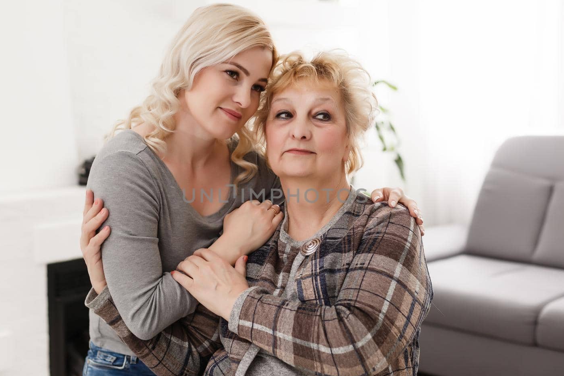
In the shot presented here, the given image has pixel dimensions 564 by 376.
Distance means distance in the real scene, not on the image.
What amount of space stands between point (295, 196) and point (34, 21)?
6.05 feet

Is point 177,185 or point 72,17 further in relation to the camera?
point 72,17

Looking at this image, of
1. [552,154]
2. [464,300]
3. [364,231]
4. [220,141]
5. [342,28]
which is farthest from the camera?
[342,28]

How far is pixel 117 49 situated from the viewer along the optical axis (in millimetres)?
3185

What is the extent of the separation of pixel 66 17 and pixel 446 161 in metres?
2.52

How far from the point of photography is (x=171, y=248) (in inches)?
59.4

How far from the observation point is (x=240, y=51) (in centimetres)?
147

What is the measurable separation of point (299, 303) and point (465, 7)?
10.6 feet

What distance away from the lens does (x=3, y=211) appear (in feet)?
8.48

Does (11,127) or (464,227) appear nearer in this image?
(11,127)

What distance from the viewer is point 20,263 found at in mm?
2664

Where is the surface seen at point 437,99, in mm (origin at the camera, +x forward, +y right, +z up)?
(4157, 1035, 587)

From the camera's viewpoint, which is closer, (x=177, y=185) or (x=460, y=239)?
(x=177, y=185)

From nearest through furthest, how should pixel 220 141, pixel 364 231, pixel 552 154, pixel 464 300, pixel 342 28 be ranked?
pixel 364 231 → pixel 220 141 → pixel 464 300 → pixel 552 154 → pixel 342 28

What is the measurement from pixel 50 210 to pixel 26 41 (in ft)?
2.47

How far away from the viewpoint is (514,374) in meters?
2.57

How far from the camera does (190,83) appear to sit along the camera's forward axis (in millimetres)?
1516

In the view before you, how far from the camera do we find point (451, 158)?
4139mm

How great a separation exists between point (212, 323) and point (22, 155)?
1.69 metres

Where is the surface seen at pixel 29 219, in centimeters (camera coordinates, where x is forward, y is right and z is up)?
(267, -109, -14)

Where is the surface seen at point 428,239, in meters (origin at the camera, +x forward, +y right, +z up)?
(3.46, 0.81, -0.29)

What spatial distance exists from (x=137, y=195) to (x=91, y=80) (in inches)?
75.6

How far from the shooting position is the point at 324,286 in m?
1.34
